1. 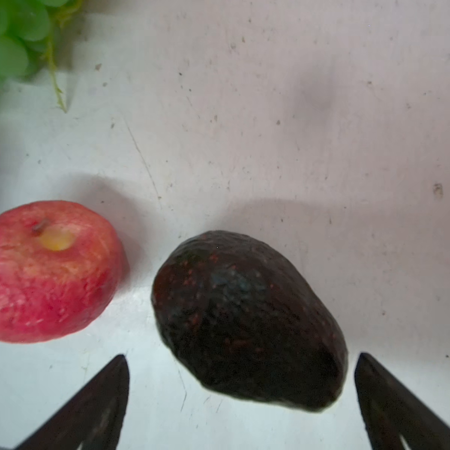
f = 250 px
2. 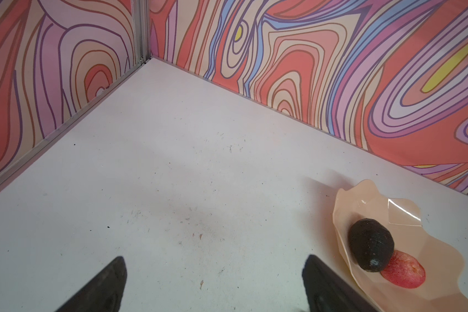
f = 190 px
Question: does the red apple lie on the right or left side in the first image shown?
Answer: left

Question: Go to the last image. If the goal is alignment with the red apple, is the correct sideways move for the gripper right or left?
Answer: right

